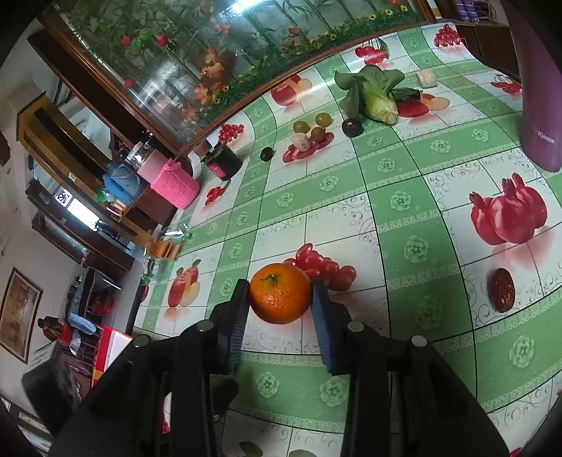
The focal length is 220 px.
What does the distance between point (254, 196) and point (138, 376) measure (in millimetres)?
282

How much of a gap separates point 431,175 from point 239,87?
1.21 m

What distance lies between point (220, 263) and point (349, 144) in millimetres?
227

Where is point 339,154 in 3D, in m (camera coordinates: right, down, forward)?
(0.077, -0.097, 0.253)

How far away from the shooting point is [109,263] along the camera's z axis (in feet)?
9.53

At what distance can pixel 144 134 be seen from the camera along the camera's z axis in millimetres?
1259

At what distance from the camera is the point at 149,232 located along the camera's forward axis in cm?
192.2

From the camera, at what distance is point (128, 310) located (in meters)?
2.28

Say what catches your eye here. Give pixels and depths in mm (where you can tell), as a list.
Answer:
- leafy cabbage (376,95): 218 mm
- purple flask (537,105)
- red date (502,290)

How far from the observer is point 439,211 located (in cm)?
13.9

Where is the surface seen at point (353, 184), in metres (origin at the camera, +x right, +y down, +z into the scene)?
(0.077, -0.048, 0.210)

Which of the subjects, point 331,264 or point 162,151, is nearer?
point 331,264

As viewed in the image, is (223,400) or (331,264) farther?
(331,264)

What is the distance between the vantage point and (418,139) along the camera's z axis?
189 millimetres

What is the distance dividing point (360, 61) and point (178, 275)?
51.5cm

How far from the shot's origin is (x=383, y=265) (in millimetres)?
148

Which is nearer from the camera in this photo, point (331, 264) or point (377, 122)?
point (331, 264)

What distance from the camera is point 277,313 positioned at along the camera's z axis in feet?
0.35
